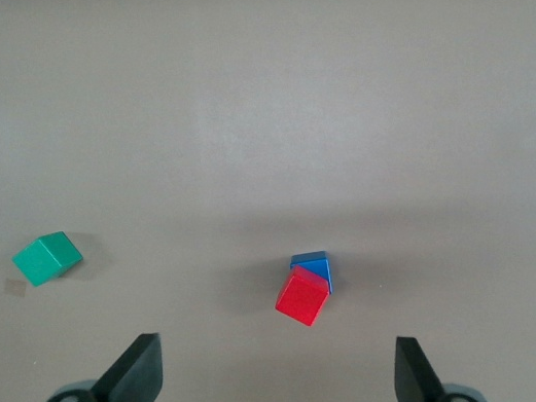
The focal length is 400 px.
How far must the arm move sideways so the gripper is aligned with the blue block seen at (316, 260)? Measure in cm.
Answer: right 2.5 cm
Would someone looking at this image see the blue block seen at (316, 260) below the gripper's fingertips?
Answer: no
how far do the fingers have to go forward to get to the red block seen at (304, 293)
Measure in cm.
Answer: 30.3 cm
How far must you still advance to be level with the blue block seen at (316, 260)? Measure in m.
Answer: 0.353 m
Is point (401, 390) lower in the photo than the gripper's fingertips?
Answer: yes
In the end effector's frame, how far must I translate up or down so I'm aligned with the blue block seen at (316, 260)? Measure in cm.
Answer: down 6.1 cm
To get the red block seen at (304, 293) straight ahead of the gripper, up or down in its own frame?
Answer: down
